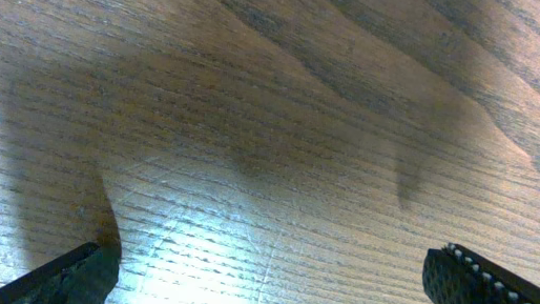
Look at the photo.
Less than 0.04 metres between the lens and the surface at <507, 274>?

No.

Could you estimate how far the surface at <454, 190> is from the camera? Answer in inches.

Roughly 4.7 inches from the viewpoint.

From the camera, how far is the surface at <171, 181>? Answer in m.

Close to 0.097 metres.

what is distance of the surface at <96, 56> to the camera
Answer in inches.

Roughly 3.3 inches.

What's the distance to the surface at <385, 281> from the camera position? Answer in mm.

The camera is 123 millimetres from the surface at <385, 281>.

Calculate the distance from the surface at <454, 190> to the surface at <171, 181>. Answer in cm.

Around 9.5 centimetres, point to point.

